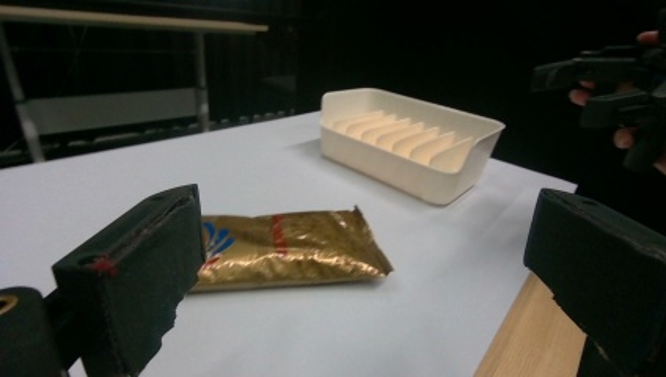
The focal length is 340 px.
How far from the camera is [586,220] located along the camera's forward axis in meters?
0.075

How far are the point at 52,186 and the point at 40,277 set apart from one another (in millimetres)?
158

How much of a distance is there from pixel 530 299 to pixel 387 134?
0.827 feet

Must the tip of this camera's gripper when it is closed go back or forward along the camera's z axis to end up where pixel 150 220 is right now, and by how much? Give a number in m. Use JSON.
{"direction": "back", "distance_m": 0.044}

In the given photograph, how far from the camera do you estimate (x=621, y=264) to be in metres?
0.066

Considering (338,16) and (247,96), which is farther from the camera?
(247,96)

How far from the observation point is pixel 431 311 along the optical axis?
269mm

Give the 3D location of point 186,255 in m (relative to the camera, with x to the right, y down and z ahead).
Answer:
(-0.034, 0.016, 0.080)

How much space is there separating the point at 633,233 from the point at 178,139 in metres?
0.555

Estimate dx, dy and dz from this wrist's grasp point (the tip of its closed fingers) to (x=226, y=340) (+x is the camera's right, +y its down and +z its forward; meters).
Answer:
(-0.080, 0.093, 0.113)

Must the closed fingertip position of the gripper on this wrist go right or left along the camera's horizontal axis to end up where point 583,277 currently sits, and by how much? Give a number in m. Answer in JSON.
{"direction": "right", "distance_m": 0.046}

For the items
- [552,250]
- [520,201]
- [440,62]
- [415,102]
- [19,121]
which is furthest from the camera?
[19,121]

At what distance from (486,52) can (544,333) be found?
0.861 metres

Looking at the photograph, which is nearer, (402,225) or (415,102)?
(402,225)

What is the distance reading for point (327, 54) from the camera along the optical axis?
5.211 ft

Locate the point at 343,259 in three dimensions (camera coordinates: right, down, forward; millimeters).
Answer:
(8, 58, 280)

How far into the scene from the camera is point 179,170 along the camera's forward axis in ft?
1.430

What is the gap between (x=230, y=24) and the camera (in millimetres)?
1282

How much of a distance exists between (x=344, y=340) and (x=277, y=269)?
0.239 feet

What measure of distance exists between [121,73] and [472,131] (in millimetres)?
1802

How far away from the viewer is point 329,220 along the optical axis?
32.4cm

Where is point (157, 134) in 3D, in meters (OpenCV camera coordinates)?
(-1.085, -0.338, 2.102)

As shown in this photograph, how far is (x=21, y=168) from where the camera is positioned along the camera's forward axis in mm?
392

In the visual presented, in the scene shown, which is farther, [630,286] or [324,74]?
[324,74]

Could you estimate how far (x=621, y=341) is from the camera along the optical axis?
0.219ft

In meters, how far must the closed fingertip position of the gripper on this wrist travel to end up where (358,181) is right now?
0.355

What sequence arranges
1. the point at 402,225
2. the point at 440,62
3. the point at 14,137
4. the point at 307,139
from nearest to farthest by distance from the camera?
the point at 402,225, the point at 307,139, the point at 440,62, the point at 14,137
